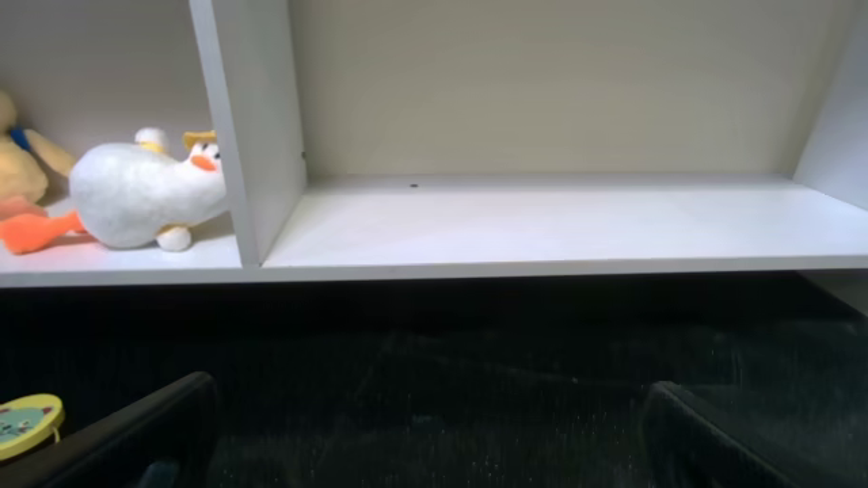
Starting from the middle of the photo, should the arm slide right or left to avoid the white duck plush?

right

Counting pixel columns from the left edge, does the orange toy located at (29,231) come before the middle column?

yes

